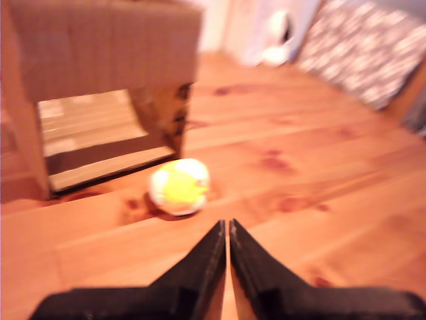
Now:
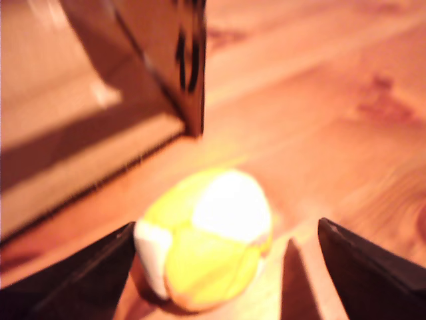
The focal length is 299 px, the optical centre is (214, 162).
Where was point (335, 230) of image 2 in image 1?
on the gripper
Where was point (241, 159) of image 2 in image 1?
hidden
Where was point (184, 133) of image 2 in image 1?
[173, 158]
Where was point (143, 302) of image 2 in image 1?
[149, 212]
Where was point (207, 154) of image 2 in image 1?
hidden
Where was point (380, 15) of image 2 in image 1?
[280, 125]
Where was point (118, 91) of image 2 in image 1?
[146, 133]
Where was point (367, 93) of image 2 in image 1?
[266, 155]
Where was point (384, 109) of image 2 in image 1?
[273, 162]
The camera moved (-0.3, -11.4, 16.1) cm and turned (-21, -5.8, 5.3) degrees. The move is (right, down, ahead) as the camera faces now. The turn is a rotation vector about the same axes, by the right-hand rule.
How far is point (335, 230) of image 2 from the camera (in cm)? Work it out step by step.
Same point in image 1: it moves with the camera, so can't triangulate
Depth ≈ 11.4 cm
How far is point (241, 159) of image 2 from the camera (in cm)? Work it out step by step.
Same point in image 1: hidden, so can't triangulate
Depth ≈ 17.1 cm
